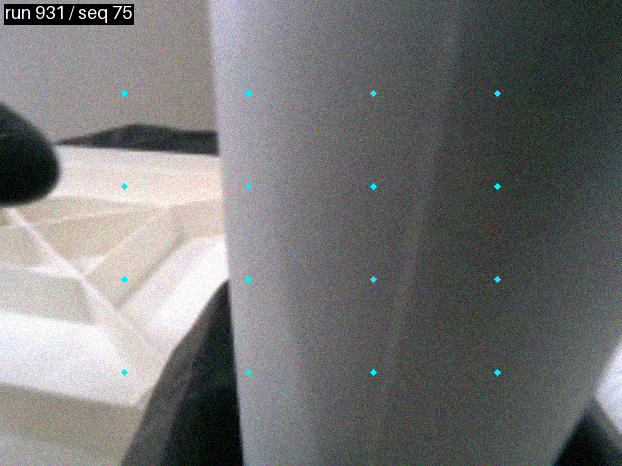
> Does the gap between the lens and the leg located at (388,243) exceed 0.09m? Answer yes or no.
No.
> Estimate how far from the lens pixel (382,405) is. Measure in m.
0.063
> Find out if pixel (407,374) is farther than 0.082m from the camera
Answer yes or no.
No.
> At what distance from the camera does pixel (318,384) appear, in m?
0.063
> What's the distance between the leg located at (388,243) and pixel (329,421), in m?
0.034
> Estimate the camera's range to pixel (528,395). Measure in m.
0.062
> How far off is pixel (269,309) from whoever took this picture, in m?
0.062
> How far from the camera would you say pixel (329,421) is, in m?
0.065
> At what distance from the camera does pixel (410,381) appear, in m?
0.060
